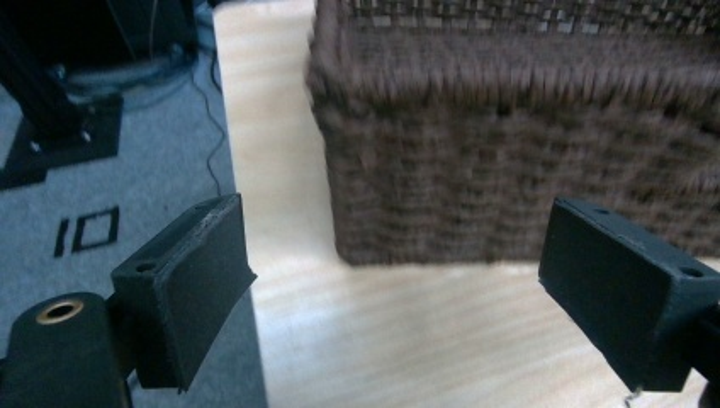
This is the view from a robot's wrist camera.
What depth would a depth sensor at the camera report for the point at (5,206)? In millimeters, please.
966
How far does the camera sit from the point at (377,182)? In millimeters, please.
159
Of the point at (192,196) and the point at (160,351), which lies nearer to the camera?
point at (160,351)
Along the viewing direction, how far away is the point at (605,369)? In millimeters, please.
172
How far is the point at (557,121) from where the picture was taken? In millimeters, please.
137
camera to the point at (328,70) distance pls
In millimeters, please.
127
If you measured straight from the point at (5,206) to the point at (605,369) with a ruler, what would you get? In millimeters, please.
1317
